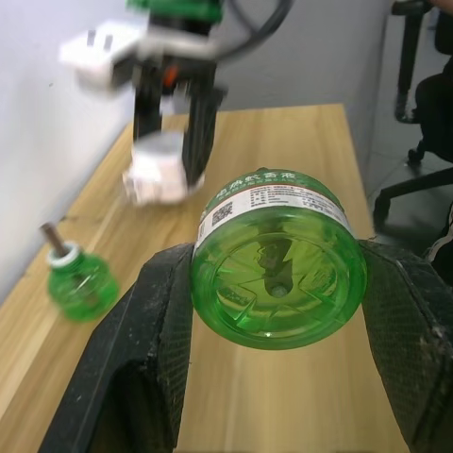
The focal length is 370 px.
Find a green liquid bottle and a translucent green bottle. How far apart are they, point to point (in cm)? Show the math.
Green liquid bottle: at (82, 287), depth ≈ 25.3 cm
Translucent green bottle: at (279, 271), depth ≈ 8.9 cm
Gap in the image plane ≈ 12.4 cm
Depth gap = 25.3 - 8.9 = 16.4 cm
Distance = √(gap in the image plane² + depth gap²) = √(12.4² + 16.4²) = 20.6 cm
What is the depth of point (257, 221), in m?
0.08
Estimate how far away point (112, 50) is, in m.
0.23
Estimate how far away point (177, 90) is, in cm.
27.0
